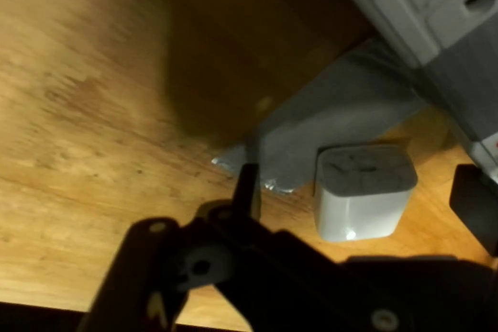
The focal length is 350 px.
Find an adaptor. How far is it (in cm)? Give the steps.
Pixel: (359, 207)
Opposite edges: (314, 194), (412, 190)
Size in the image = √((412 - 314)² + (194 - 190)²) = 98 px
Physical size ≈ 4.4 cm
Distance from the camera = focal length × physical size / size in the image = 350 × 4.4 / 98 = 15.7 cm
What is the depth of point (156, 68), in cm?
12.6
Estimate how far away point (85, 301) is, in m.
0.278
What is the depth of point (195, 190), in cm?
18.4
